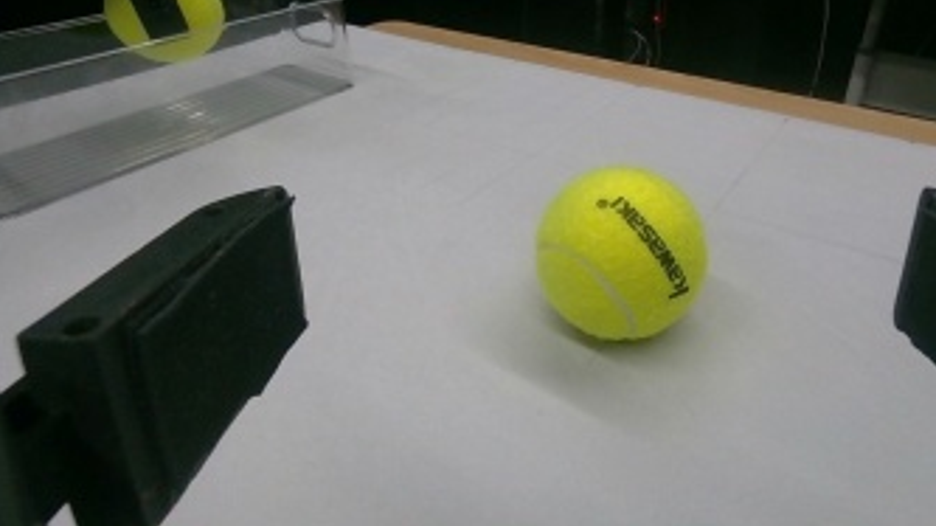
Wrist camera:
- gripper opening for the tennis ball at column 619, row 237: 6.1cm
- straight-line distance the box at column 74, row 111 to the tennis ball at column 619, row 237: 32.1cm
- depth reading for the tennis ball at column 619, row 237: 20.9cm
